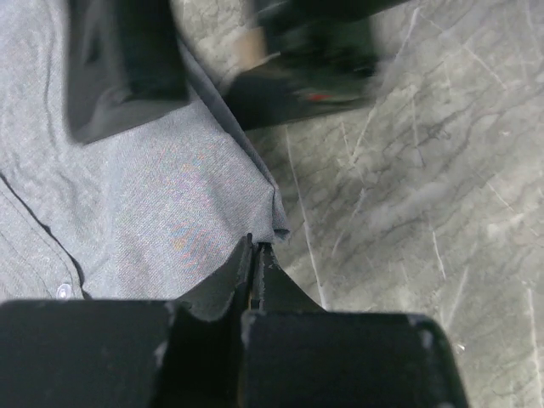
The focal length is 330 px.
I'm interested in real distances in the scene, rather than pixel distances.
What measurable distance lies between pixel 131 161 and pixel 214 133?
0.188ft

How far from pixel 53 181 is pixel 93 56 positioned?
146mm

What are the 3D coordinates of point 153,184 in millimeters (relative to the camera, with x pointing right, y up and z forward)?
(-69, 13, 195)

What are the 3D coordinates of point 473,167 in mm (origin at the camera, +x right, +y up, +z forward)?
(120, 23, 195)

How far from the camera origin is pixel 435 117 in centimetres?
19.3

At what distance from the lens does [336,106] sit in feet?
0.53

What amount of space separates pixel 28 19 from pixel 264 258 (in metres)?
0.22

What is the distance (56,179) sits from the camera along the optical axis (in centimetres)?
21.7

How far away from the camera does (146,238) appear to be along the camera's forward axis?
20.0 cm

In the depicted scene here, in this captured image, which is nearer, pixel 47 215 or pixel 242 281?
pixel 242 281

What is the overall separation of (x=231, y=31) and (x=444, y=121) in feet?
0.45

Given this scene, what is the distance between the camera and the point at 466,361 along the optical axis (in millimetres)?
212

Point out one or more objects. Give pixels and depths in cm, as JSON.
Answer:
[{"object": "button", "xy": [61, 291], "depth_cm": 22.7}]

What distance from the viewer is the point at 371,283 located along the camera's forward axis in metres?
0.21

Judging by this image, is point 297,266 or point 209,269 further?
point 297,266

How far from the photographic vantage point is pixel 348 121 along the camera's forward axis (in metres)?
0.20

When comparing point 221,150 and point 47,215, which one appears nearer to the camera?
point 221,150

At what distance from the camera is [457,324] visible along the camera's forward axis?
0.21m
